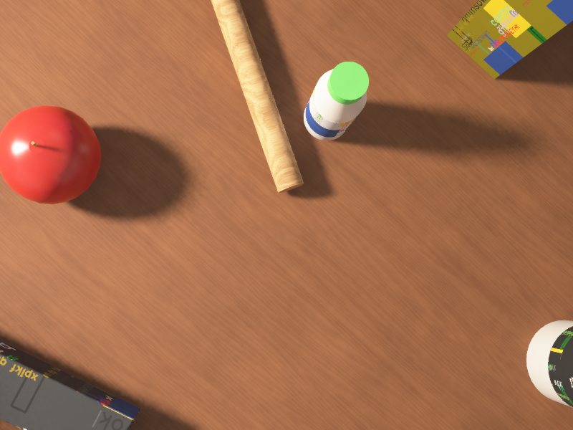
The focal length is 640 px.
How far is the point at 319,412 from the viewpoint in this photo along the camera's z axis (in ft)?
1.870

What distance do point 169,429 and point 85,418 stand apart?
7.8 cm

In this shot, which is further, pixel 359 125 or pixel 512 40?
pixel 359 125

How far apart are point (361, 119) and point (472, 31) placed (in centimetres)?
12.7

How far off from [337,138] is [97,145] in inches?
8.49

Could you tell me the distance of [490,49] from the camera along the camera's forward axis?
0.583 meters

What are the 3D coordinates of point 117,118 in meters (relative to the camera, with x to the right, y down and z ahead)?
(-0.153, -0.088, 0.580)

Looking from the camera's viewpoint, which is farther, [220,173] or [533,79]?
[533,79]

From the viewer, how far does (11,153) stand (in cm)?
49.8

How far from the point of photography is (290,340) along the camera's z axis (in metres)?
0.574

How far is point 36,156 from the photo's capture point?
19.52 inches

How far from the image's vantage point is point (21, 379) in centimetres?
51.1

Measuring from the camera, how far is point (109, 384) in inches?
21.88

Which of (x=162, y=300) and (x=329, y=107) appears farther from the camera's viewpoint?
(x=162, y=300)

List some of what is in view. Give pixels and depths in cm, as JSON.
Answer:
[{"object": "bottle", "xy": [336, 101], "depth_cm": 49.5}]

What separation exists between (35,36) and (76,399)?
324 millimetres

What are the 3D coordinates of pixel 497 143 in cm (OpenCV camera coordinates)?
(20.2, -6.8, 61.1)

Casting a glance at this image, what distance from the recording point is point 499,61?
58.6 cm
